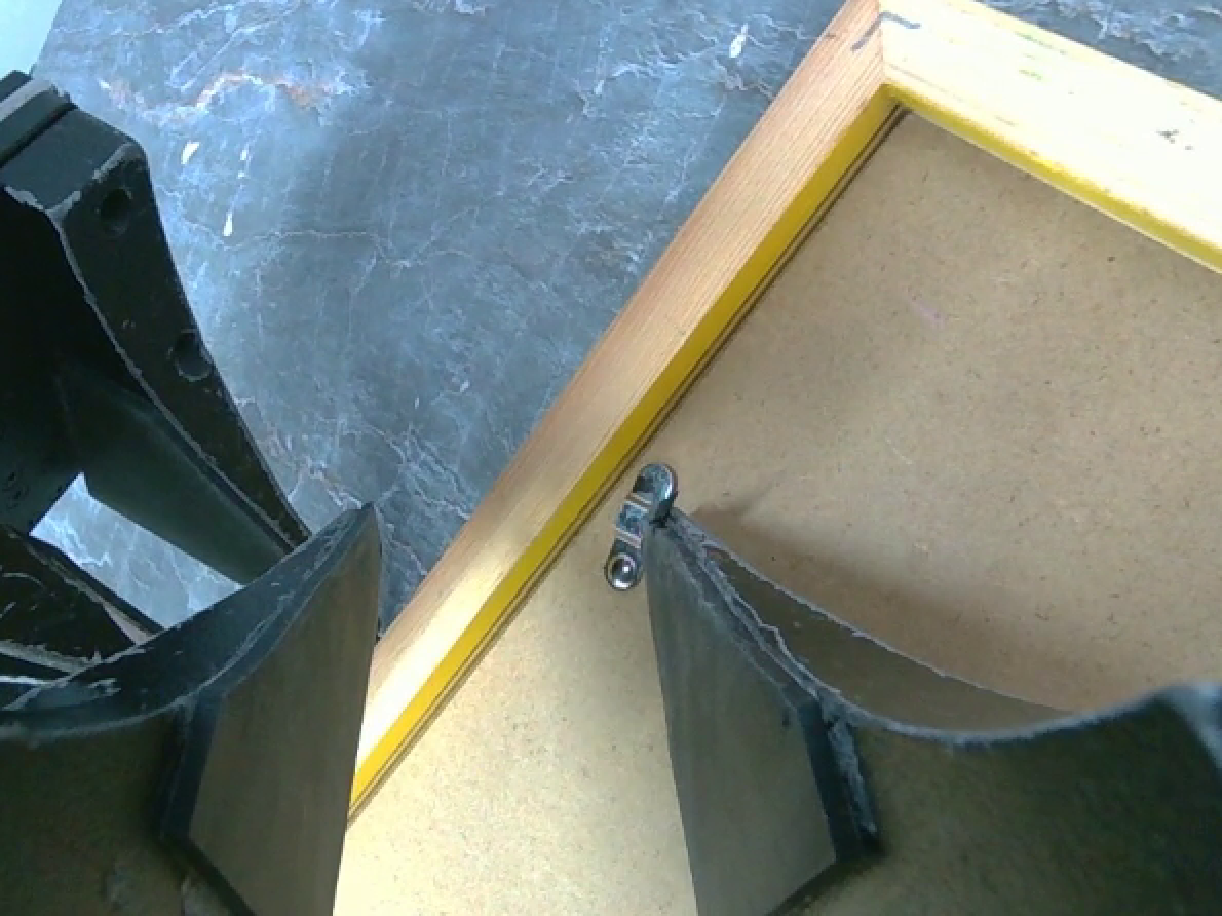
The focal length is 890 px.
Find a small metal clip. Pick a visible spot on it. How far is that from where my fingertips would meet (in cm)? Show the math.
Where the fingertips would meet: pixel (511, 526), depth ≈ 15.0 cm
Small metal clip: pixel (625, 555), depth ≈ 15.9 cm
Ahead = object depth - fingertip depth = 15.9 - 15.0 = 0.9 cm
Right of the fingertips ≈ 2.0 cm
Down from the fingertips ≈ 0.6 cm
Total distance = √(ahead² + right² + down²) = √(0.9² + 2.0² + 0.6²) = 2.3 cm
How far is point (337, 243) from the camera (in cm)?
24.8
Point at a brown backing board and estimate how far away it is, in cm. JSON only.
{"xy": [1013, 434], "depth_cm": 12.5}
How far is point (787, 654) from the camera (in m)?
0.09
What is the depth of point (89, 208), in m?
0.13
